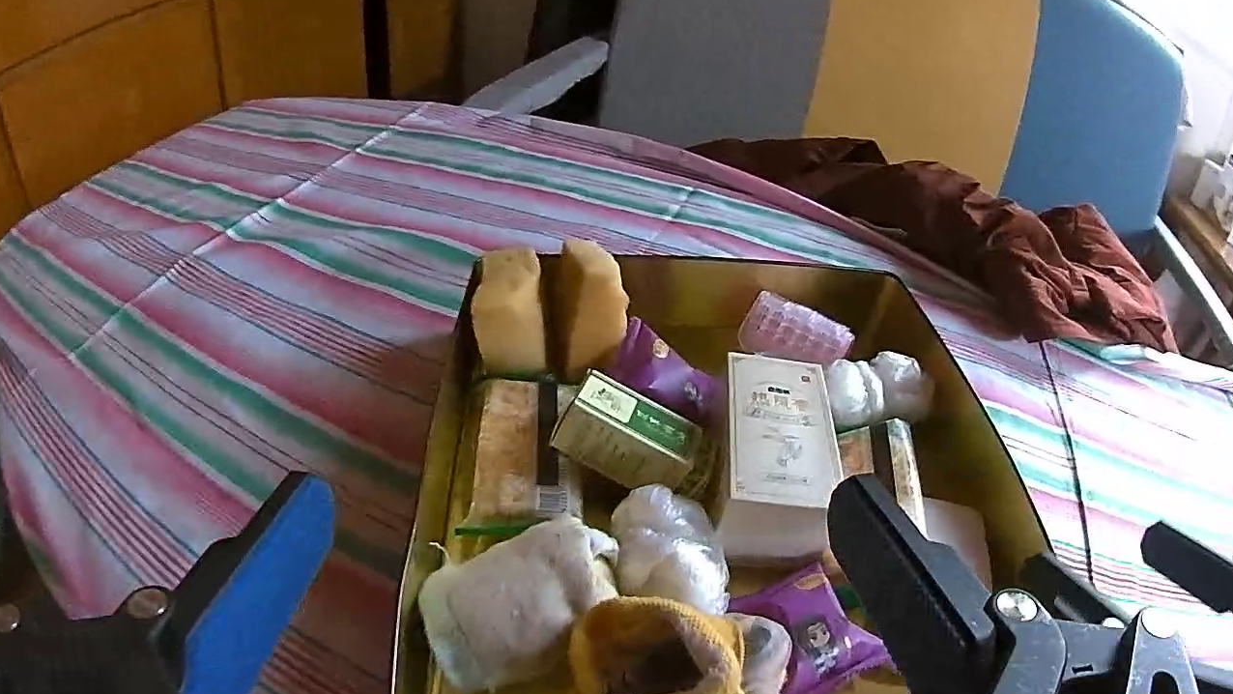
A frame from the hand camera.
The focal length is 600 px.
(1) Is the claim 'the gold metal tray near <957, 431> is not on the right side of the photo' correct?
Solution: no
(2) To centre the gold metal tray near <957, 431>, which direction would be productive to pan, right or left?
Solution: right
